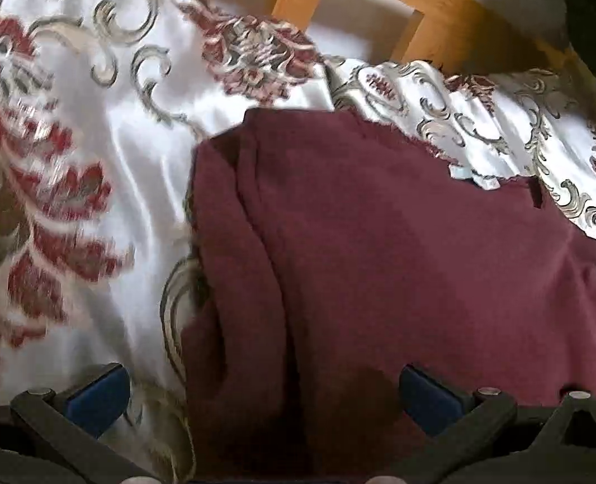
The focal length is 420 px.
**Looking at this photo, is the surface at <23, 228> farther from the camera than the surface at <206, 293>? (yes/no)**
No

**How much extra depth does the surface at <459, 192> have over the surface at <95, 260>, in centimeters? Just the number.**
14.1

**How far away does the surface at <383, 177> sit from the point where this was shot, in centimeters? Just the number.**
25.8

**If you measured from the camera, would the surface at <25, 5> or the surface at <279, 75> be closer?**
surface at <25, 5>

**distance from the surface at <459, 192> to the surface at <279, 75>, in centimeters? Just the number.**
16.2

